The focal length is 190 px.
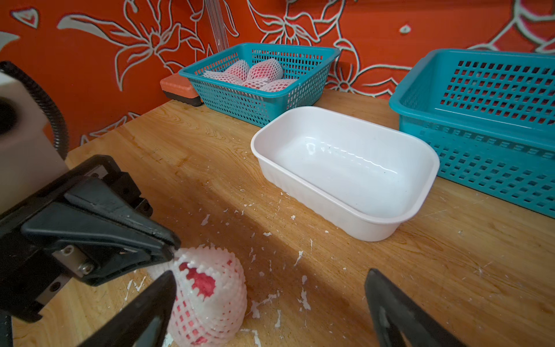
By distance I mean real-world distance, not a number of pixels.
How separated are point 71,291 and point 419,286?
1.403 ft

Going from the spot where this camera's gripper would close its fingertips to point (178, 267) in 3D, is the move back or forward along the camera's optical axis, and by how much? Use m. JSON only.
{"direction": "forward", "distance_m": 0.034}

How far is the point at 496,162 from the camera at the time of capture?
236mm

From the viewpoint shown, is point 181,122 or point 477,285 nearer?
point 477,285

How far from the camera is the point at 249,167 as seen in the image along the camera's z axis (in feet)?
1.251

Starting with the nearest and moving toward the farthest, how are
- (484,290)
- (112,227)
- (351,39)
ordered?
1. (112,227)
2. (484,290)
3. (351,39)

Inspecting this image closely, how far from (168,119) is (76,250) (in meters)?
0.521

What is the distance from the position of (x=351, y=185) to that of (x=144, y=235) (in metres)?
0.288

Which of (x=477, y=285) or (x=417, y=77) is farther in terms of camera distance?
(x=417, y=77)

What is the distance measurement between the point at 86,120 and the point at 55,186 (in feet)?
1.964

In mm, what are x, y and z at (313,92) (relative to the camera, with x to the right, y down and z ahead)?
(103, -174, 475)

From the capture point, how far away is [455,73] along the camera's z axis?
1.261 ft

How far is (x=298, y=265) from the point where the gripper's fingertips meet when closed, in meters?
0.163

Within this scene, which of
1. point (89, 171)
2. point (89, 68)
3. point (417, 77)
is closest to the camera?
point (89, 171)

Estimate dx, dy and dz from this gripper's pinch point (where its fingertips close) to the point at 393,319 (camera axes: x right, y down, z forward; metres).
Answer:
(0.047, 0.004, -0.019)

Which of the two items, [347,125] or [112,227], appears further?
[347,125]

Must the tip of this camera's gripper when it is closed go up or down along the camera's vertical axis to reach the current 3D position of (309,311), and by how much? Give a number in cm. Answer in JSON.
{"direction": "down", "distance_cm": 9.2}

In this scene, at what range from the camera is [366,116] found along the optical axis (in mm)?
455

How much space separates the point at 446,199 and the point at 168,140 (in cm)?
56.9

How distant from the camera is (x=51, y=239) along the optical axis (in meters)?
0.117

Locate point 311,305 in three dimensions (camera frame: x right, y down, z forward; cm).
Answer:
(4.4, 13.9, 21.1)

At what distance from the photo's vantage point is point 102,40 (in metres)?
0.541

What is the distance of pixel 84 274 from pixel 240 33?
804mm

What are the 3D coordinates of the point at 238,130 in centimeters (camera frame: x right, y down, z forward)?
(-8.2, -9.0, 48.4)

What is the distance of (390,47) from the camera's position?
0.463m

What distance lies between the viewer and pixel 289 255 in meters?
0.252

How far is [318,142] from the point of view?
1.304ft
